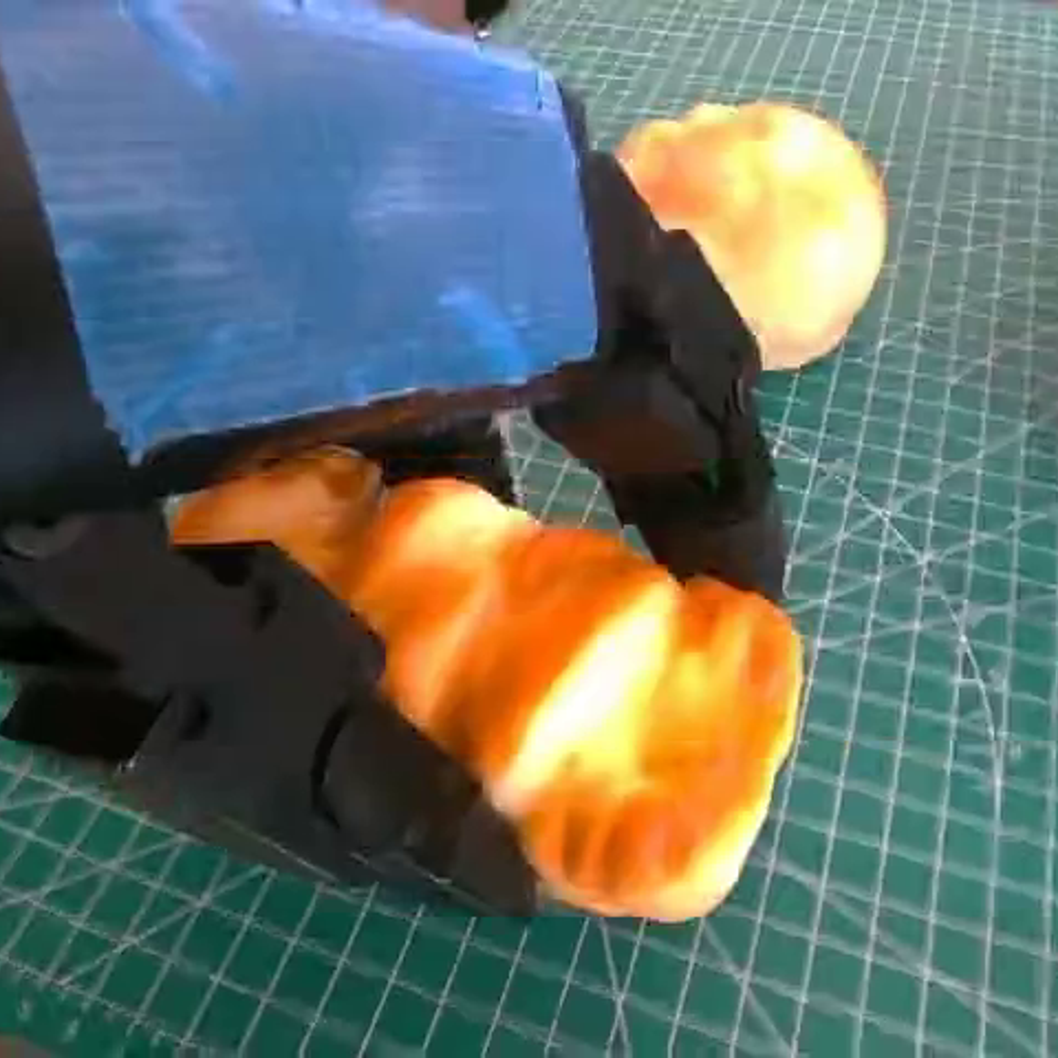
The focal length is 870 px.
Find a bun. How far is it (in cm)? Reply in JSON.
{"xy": [763, 221], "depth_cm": 19.9}
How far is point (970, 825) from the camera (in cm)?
16.0
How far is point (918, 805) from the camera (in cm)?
16.3
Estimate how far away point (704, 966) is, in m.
0.147
